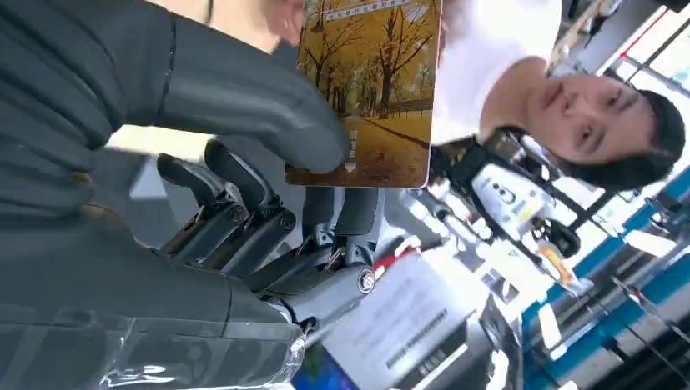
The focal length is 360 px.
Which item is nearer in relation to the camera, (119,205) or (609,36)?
(119,205)

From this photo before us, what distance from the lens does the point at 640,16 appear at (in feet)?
7.358

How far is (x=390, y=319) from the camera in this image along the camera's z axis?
712.9cm

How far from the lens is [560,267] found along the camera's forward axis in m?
1.747

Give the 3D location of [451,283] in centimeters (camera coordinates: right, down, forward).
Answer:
(211.3, 176.2, 714.1)

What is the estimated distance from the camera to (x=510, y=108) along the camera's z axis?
706 mm

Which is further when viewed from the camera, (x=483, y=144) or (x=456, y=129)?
(x=483, y=144)

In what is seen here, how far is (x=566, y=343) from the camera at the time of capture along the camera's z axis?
4.102m

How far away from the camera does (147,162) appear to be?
5.031 feet

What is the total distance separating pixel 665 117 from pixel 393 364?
717.7 cm

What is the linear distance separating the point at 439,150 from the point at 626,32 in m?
1.504

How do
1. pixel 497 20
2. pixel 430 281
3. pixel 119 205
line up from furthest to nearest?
pixel 430 281, pixel 119 205, pixel 497 20

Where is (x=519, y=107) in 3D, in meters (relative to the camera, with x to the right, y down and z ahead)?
(0.335, -0.168, 0.693)

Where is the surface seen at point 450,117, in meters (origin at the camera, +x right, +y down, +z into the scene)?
(0.218, -0.161, 0.752)

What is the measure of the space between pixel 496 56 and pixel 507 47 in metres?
0.024

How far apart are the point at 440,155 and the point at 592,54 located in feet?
4.539

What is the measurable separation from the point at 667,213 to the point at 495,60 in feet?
13.277

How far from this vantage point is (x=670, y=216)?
3493 mm

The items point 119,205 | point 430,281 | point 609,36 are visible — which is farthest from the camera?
point 430,281

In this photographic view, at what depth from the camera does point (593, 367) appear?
3.775m

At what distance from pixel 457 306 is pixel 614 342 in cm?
346.2

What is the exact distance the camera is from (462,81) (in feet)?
2.352

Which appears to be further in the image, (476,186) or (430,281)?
(430,281)
